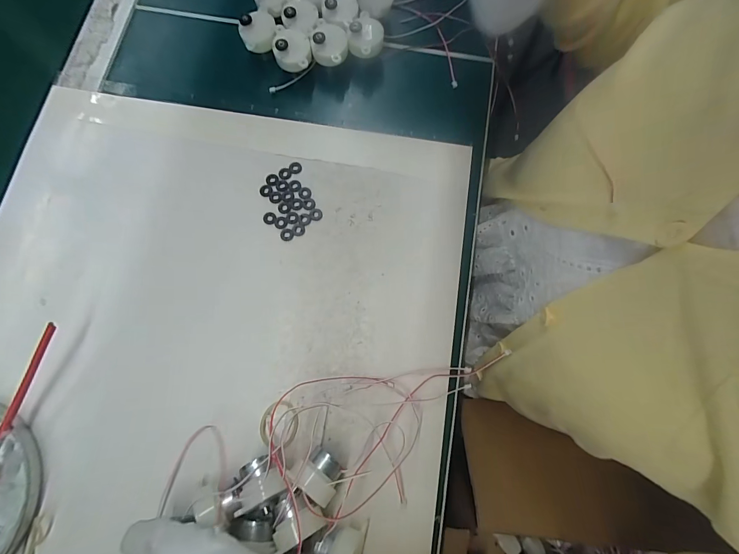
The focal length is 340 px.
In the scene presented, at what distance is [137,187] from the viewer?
295mm

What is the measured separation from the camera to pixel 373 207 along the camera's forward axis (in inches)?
11.32

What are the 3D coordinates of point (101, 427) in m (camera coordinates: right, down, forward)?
(-0.193, 0.109, 0.248)

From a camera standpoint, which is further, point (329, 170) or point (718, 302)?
point (329, 170)

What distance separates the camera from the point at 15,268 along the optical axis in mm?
272

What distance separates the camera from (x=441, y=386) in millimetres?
257

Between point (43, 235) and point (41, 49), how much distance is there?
72.3cm

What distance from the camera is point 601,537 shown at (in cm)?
27.8

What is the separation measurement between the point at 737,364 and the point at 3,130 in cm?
112.1

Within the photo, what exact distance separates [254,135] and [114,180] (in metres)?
0.124

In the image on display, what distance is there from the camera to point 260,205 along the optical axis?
289mm

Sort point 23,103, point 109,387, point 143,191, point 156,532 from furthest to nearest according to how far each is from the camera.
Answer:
point 23,103
point 143,191
point 109,387
point 156,532

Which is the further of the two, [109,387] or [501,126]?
[501,126]

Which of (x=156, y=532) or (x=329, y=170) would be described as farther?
(x=329, y=170)

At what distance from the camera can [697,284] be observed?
0.499 feet

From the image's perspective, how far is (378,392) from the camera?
25.7cm

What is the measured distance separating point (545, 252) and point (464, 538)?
0.244 meters

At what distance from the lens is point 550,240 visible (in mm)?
229

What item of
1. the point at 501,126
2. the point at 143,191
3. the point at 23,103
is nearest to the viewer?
the point at 143,191

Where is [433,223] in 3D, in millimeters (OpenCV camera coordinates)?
(53, -44, 282)

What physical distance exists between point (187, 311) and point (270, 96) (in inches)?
7.96

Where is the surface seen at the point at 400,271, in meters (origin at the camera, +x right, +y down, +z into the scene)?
(0.025, -0.005, 0.277)

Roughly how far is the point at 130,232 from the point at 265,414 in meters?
0.189
